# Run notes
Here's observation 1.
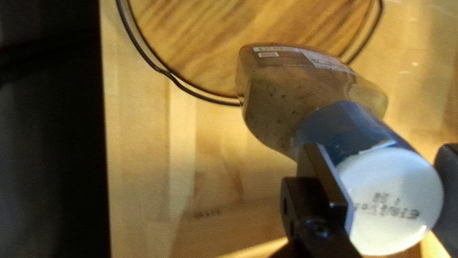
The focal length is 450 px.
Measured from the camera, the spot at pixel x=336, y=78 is 9.0 inches away.
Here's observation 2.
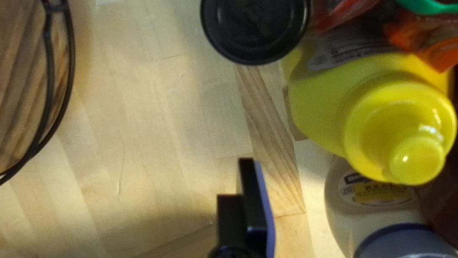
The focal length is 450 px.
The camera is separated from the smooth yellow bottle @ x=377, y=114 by 6.5 inches.
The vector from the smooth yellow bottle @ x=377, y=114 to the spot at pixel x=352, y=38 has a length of 2.0 inches.
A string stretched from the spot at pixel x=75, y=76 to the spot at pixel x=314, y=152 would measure 7.0 inches.
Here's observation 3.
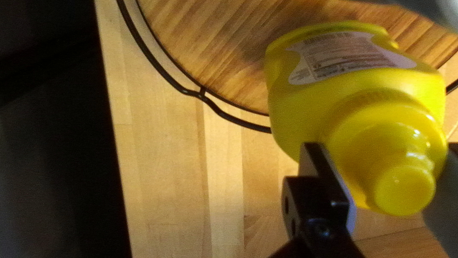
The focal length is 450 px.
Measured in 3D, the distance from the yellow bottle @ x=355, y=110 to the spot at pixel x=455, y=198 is 1.6 inches.
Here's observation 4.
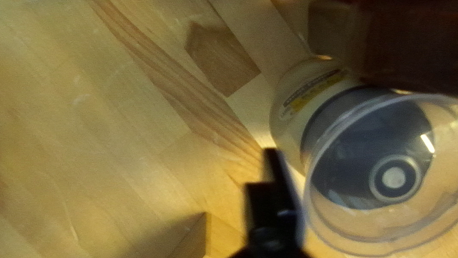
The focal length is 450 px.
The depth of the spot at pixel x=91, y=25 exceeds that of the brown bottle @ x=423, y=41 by 4.8 inches.
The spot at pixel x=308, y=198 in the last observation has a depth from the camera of 6.0 inches.
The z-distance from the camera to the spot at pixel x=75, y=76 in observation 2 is 12.2 inches.
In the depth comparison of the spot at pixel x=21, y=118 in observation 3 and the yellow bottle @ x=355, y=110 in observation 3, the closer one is the yellow bottle @ x=355, y=110 in observation 3.
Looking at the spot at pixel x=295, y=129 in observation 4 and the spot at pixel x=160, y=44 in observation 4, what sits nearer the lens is the spot at pixel x=295, y=129 in observation 4.
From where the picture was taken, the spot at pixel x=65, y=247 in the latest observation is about 11.9 inches away.
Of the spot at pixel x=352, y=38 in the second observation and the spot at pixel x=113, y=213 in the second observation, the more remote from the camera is the spot at pixel x=113, y=213 in the second observation.
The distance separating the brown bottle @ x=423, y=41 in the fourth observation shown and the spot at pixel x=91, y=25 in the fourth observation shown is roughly 7.5 inches.
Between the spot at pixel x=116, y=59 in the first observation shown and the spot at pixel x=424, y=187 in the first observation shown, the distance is 14.9 inches.
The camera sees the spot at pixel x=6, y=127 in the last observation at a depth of 10.9 inches.
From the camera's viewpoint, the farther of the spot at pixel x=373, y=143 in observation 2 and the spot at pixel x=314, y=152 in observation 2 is the spot at pixel x=314, y=152 in observation 2.
